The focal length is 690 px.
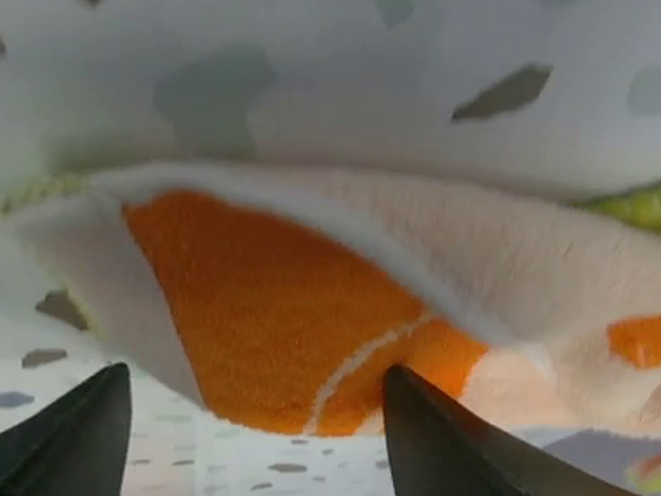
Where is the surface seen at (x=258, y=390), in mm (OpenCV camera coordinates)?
(-14, 28, 134)

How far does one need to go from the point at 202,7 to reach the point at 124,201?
0.03m

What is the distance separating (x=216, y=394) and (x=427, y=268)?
5.4cm

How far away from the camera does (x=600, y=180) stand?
0.377ft

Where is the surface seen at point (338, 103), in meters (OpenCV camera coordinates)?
(0.001, -0.018, 0.090)

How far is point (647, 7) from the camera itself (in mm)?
84

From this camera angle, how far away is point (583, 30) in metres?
0.09

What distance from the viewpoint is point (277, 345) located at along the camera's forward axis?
0.12 m

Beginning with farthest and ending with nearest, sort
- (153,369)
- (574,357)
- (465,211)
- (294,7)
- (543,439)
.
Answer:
(543,439), (574,357), (153,369), (465,211), (294,7)

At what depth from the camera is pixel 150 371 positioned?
124 millimetres

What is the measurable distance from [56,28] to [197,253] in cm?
3.8

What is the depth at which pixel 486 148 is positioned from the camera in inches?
4.07

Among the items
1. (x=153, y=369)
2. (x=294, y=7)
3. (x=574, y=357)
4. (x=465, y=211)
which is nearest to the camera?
(x=294, y=7)

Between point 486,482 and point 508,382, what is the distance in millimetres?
92

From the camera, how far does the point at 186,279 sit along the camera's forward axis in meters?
0.10

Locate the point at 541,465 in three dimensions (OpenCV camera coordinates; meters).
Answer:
(0.028, 0.029, 0.091)

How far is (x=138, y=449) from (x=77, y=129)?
16.5 cm

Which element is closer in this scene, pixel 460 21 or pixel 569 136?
pixel 460 21

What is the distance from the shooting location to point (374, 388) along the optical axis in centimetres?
14.8

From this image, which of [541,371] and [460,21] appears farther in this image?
[541,371]

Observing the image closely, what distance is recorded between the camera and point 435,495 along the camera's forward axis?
0.10 metres

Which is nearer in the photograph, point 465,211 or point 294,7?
point 294,7
